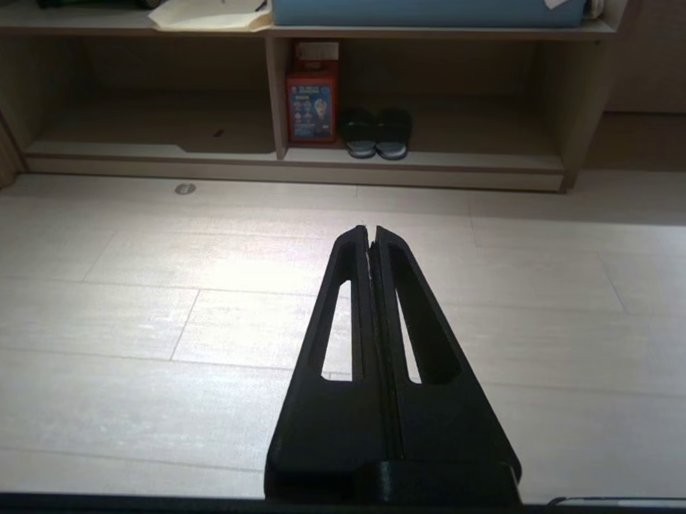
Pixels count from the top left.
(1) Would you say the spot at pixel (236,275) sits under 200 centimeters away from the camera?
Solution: yes
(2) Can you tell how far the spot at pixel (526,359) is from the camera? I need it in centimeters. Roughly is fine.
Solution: 91 centimeters
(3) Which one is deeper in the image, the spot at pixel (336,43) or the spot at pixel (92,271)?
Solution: the spot at pixel (336,43)
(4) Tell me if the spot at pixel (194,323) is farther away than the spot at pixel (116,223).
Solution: no
